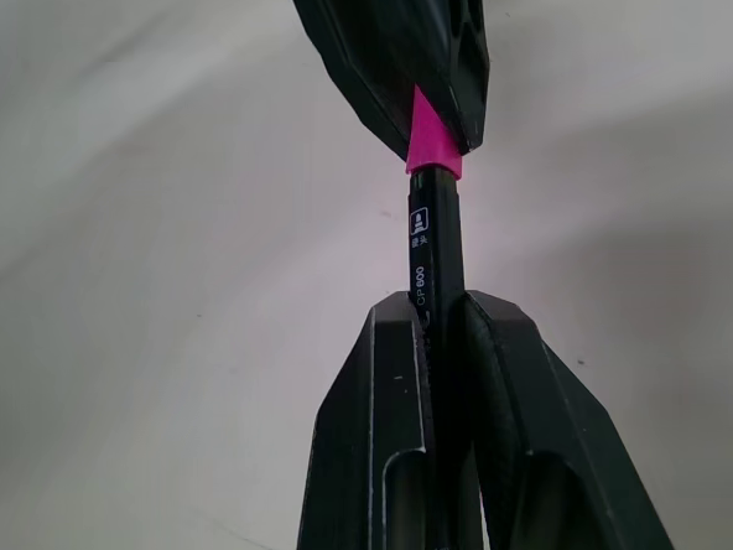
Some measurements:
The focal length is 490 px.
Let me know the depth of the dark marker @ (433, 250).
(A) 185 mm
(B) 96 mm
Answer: (B)
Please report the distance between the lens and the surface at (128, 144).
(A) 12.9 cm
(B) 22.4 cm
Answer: (B)
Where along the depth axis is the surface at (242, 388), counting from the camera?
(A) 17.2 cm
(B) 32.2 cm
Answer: (A)
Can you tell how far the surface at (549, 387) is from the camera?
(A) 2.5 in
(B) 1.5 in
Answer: (A)
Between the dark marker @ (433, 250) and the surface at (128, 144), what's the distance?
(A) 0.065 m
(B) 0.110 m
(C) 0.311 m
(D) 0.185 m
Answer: (D)
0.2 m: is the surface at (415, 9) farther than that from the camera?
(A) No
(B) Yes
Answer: (A)
